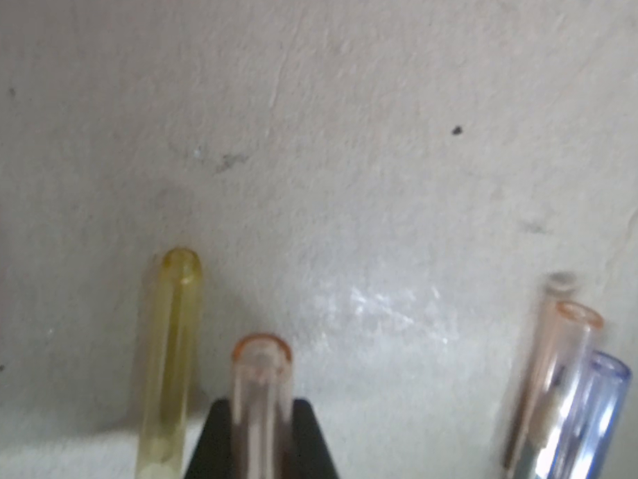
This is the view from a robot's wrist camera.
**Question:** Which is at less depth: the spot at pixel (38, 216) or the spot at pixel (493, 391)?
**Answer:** It looks like the spot at pixel (38, 216) is nearer.

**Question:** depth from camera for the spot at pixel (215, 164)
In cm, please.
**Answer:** Estimated at 9.2 cm.

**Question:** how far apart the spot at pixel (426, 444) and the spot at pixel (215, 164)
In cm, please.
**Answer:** Somewhere around 8.3 cm.

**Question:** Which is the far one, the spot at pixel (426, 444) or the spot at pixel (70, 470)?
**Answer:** The spot at pixel (426, 444) is the more distant one.

